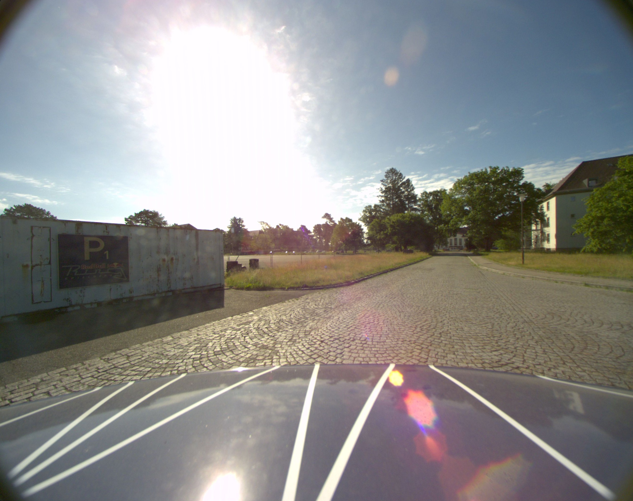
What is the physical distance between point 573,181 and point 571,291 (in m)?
58.4

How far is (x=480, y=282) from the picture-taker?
10.4 meters

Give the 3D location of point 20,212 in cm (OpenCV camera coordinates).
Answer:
(-8289, -1119, 6200)

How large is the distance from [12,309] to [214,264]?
17.4 ft

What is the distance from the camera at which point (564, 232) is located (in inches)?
1741

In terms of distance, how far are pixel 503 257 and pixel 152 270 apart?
30.4 meters

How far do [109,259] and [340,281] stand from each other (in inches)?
339

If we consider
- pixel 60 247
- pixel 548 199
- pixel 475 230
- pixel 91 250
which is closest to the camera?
pixel 60 247

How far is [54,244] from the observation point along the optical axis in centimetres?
595

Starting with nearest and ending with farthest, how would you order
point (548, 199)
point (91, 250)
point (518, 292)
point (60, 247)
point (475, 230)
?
point (60, 247) < point (91, 250) < point (518, 292) < point (475, 230) < point (548, 199)

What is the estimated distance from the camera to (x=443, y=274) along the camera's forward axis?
13.4 m

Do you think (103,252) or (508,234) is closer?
(103,252)

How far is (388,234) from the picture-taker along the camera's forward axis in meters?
59.9

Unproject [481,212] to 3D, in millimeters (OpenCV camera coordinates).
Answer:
(34345, -8547, 46685)

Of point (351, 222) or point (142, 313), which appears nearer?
point (142, 313)

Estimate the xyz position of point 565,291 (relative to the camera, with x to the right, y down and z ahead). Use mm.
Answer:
(9073, 1403, 8143)

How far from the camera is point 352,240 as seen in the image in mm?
66714

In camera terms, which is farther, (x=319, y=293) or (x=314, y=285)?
(x=314, y=285)

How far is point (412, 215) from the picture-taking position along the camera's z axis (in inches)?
2237

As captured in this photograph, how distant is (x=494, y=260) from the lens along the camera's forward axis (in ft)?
80.5

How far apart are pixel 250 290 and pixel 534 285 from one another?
39.9 ft

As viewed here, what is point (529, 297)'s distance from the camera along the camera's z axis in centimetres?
709

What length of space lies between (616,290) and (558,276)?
3.32 m
